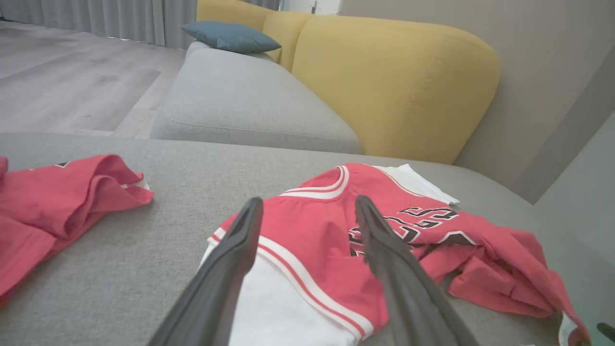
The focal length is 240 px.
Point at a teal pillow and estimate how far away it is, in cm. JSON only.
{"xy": [233, 37], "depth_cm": 140.3}
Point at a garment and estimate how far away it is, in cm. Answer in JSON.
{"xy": [58, 197], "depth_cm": 17.6}
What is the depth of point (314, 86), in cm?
115.7
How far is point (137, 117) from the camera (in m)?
1.171
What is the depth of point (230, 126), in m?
0.552
